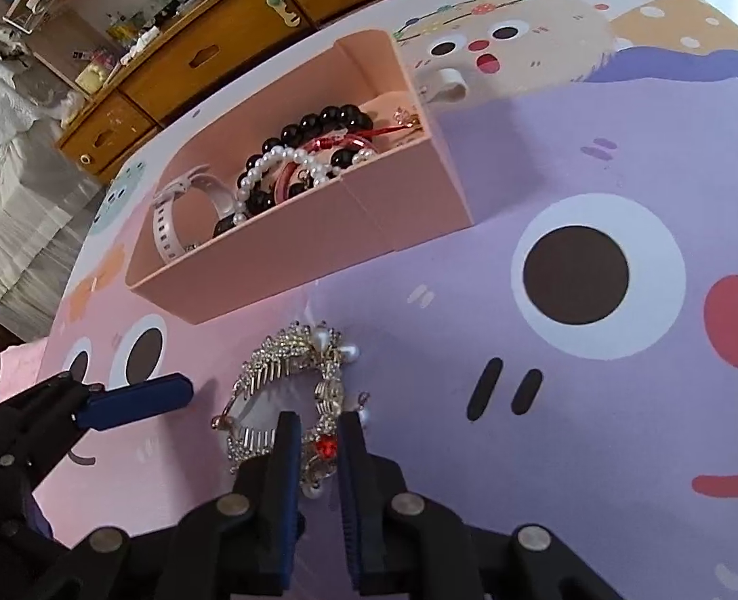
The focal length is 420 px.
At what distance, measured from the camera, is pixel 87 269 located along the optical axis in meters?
0.377

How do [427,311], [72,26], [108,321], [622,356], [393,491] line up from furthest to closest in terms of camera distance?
[72,26], [108,321], [427,311], [622,356], [393,491]

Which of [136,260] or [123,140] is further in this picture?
[123,140]

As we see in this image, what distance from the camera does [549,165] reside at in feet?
0.531

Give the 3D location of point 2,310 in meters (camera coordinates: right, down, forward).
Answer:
(-1.892, 0.033, 1.528)

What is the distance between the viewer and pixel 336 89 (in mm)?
237

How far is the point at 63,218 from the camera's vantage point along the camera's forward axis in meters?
1.052

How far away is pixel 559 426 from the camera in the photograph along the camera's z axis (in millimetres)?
115

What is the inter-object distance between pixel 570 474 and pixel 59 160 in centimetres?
148.5

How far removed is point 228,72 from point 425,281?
89.0cm

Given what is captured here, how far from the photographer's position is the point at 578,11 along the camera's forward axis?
0.202 meters

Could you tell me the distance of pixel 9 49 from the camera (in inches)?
29.28

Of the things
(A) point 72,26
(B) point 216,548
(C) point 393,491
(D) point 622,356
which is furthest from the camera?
(A) point 72,26

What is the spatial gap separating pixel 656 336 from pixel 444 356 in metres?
0.076

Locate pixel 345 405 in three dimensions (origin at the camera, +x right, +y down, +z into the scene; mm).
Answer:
(-9, 40, 154)

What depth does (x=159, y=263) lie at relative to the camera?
0.221m

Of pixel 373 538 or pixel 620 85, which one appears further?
pixel 620 85

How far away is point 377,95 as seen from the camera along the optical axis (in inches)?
9.59

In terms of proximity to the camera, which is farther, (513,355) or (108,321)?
(108,321)

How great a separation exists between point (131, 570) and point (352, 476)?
52mm

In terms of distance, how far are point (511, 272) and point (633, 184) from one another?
6.6 cm

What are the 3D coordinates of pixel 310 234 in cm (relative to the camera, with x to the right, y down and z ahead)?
(-2.4, -2.7, 16.7)

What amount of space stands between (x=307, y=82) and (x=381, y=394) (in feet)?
0.635
